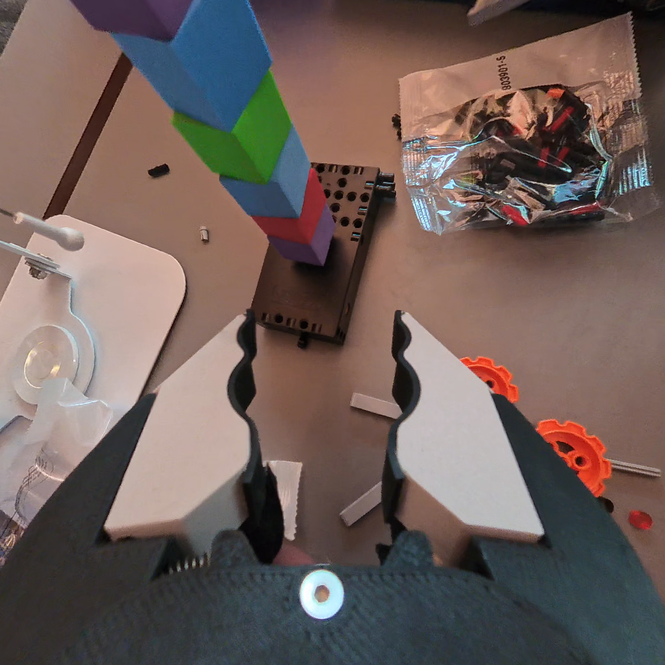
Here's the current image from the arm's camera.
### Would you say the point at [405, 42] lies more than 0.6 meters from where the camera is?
no

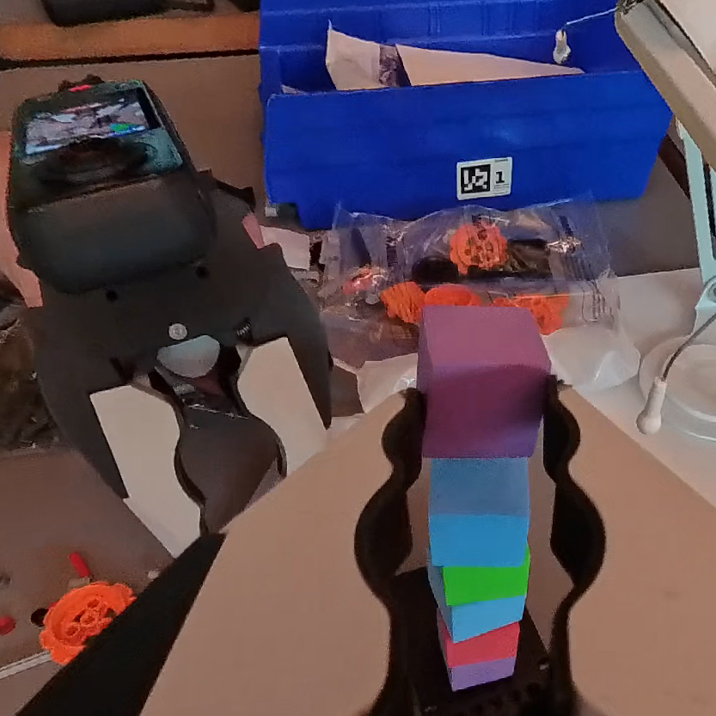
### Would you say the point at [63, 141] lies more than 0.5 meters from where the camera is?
no

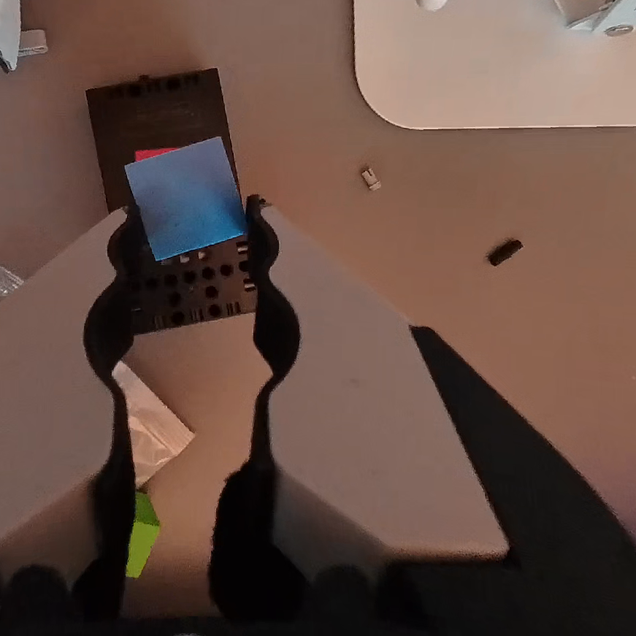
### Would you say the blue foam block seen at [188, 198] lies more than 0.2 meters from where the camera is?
no

